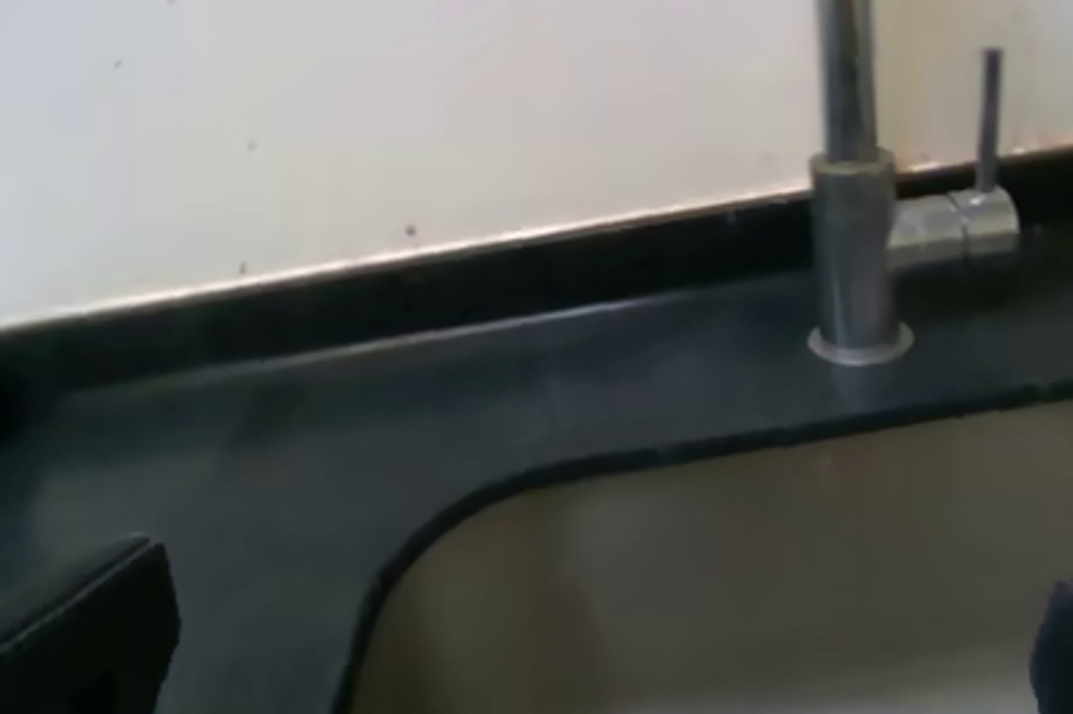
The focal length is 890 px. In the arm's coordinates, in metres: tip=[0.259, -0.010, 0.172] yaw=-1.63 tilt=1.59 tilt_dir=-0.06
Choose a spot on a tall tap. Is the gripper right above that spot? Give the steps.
Tall tap: pixel (843, 96)
Spot straight below the gripper: below the picture
Offset right in the picture ~ 0.090 m
Offset up in the picture ~ 0.313 m
Picture right, in the arm's axes = (cos(yaw), sin(yaw)) = (cos(-1.63), sin(-1.63)) = (-0.059, -0.998)
Picture up, in the arm's axes = (-sin(yaw), cos(yaw)) = (0.998, -0.059)
Move = offset right * picture right + offset up * picture up = 0.090 * (-0.059, -0.998) + 0.313 * (0.998, -0.059) = (0.307, -0.108) m
New position = tip + move = (0.259, -0.010) + (0.307, -0.108) = (0.566, -0.118) m
Distance to move = sqrt(0.307**2 + (-0.108)**2) = 0.325 m
Lined up (within 0.02 m)? 0.325 >= 0.02, so no
